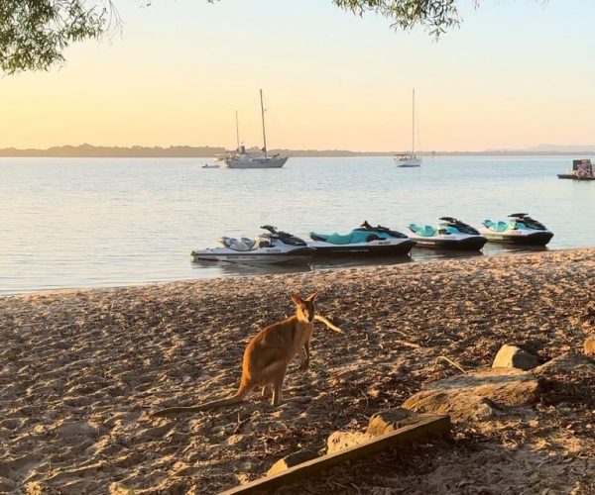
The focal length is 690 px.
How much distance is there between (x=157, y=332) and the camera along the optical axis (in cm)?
1014

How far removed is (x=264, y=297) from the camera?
13.3 m

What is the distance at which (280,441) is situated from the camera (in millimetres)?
5223

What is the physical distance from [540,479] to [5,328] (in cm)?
924

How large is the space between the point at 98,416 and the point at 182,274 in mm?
17918

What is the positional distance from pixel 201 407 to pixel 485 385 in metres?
2.38

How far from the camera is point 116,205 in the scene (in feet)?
197

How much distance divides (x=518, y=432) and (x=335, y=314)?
620 centimetres

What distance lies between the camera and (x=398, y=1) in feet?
33.6

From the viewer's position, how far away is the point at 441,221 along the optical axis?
102 feet

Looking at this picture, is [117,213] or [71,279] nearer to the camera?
[71,279]

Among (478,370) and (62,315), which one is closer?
(478,370)

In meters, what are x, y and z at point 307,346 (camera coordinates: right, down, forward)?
(0.11, 1.01, 6.97)

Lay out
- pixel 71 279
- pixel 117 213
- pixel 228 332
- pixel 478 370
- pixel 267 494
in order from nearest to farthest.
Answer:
1. pixel 267 494
2. pixel 478 370
3. pixel 228 332
4. pixel 71 279
5. pixel 117 213

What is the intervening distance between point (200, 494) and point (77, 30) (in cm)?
848

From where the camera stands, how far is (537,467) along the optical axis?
4184mm

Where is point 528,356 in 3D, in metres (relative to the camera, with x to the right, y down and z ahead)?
(2.18, 1.04, 6.52)

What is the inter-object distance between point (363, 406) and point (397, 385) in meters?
0.66

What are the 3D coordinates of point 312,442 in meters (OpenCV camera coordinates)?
(0.12, 1.46, 5.16)

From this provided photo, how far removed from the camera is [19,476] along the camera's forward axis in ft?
16.4

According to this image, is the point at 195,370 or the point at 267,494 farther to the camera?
the point at 195,370

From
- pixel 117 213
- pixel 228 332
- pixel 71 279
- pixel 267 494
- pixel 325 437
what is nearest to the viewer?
pixel 267 494

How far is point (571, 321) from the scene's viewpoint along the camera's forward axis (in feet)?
30.3
